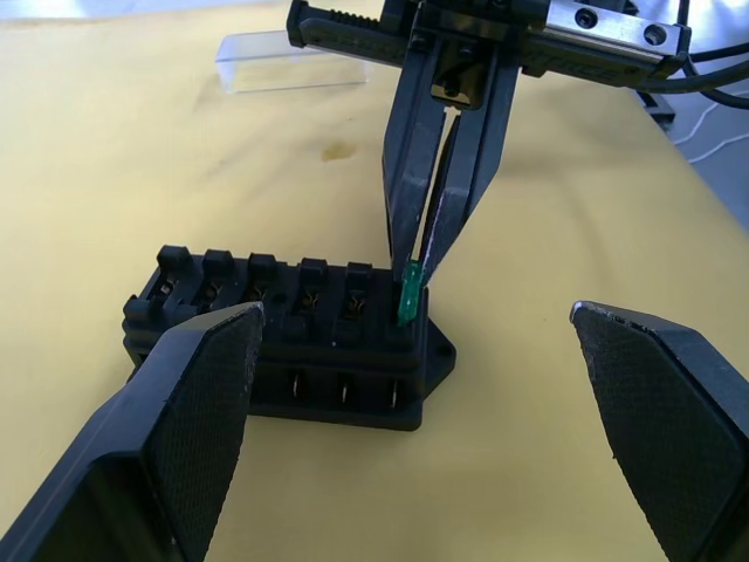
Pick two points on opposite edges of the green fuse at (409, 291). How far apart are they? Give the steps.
True span ≈ 1.9 cm
Opposite edges: (405, 324), (414, 262)
Span in pixels = √((414 - 405)² + (324 - 262)²) = 63 px
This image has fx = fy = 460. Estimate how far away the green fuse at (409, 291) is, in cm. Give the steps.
Depth = focal length × true span / span in pixels = 460 × 1.9 / 63 = 13.9 cm
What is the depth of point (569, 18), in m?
0.13
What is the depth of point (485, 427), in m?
0.14
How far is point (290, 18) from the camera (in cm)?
15.4
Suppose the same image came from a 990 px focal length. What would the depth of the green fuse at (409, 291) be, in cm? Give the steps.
Depth = focal length × true span / span in pixels = 990 × 1.9 / 63 = 29.9 cm
